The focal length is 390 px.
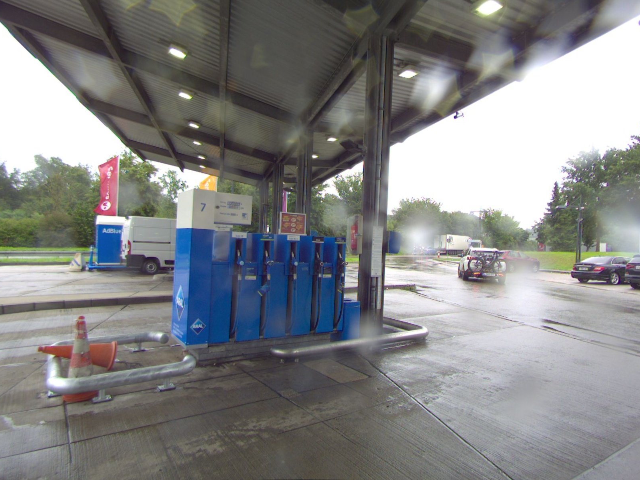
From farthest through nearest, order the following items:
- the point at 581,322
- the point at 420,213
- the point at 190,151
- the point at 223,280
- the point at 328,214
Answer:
the point at 420,213, the point at 328,214, the point at 190,151, the point at 581,322, the point at 223,280

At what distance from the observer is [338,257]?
574 cm

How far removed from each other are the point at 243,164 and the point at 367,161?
56.2 feet

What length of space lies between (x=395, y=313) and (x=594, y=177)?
54.4m

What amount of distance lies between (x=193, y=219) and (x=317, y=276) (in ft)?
6.18

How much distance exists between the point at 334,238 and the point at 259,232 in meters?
1.18

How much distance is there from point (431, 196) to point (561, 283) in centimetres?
6379

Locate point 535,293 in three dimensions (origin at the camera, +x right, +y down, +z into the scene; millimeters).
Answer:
(6901, 1644, 12898)

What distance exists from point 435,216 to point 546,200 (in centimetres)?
3151

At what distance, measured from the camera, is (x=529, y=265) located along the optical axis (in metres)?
31.5

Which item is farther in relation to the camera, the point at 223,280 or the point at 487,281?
the point at 487,281

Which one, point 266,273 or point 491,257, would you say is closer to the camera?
point 266,273

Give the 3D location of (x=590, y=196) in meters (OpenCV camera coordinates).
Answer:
(32.33, -5.04, 48.48)

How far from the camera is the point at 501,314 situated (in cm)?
845

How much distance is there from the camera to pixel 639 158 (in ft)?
144

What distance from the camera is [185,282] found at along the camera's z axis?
4.49 metres

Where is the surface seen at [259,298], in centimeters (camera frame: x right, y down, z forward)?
(-80, 73, 513)

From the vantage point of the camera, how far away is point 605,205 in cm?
4554

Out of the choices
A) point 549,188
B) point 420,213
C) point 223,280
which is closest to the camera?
point 223,280

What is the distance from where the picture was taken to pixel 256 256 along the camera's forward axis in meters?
5.00

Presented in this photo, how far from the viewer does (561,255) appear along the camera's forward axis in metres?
38.8

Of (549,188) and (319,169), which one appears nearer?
(319,169)

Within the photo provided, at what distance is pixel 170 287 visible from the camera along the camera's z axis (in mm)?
4977
